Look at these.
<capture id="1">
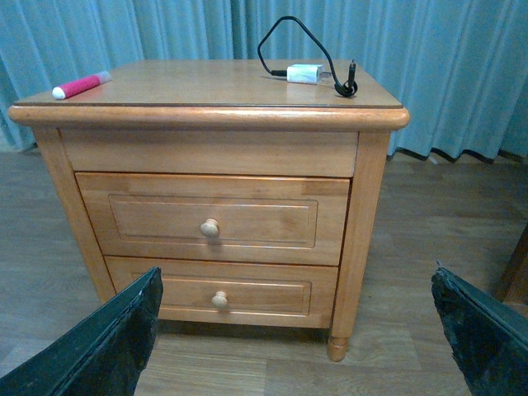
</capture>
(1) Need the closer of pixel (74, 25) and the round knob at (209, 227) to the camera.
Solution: The round knob at (209, 227)
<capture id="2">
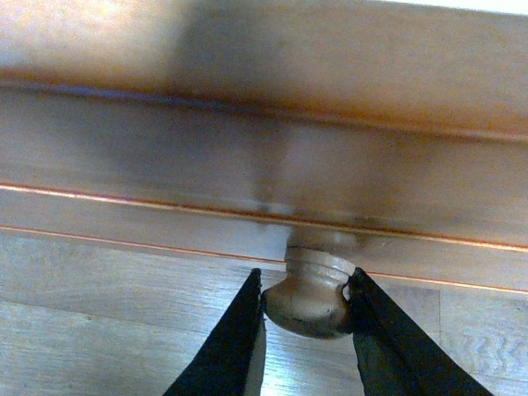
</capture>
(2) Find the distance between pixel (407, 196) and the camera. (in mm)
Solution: 65 millimeters
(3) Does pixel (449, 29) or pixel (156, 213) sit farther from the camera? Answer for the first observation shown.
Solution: Pixel (449, 29)
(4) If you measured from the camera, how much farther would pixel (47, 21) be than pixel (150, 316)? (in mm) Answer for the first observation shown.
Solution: 1223 millimeters
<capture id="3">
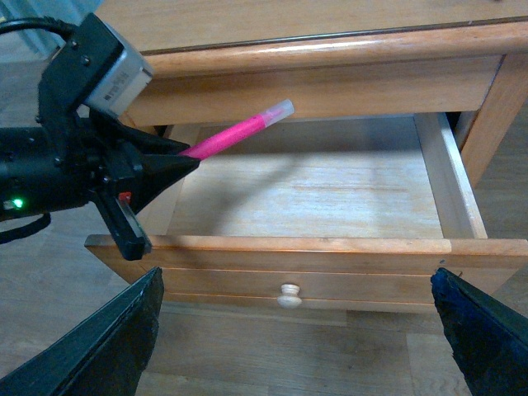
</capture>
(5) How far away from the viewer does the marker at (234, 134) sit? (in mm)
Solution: 310 millimeters
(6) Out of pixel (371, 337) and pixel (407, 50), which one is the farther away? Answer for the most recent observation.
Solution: Pixel (371, 337)
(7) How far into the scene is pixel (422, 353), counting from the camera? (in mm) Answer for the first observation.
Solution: 642 millimeters
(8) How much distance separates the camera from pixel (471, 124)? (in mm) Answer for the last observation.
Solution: 337 millimeters
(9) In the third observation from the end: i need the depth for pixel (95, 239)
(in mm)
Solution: 503 millimeters
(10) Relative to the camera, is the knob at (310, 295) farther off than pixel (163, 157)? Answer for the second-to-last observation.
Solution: Yes
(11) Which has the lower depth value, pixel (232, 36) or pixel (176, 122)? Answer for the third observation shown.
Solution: Pixel (232, 36)
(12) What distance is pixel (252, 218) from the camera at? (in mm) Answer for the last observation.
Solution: 417 millimeters
